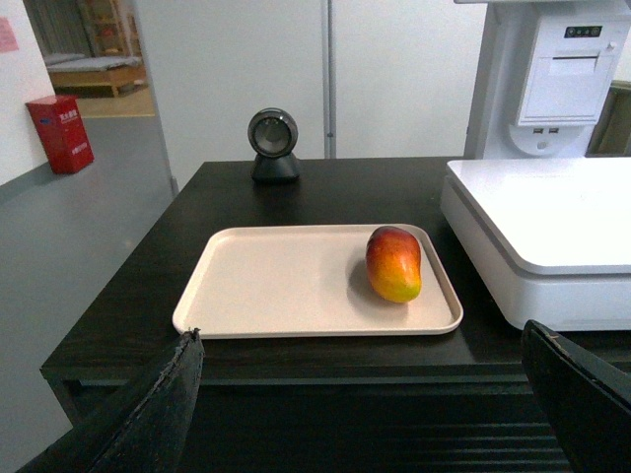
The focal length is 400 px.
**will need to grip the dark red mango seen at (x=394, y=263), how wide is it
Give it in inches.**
It measures about 2.3 inches.

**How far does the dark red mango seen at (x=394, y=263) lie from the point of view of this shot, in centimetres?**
It's 41.9 centimetres away.

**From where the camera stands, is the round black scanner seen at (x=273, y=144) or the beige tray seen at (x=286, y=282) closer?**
That's the beige tray.

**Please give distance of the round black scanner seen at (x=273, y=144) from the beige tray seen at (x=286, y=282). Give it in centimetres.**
Approximately 34.9 centimetres.

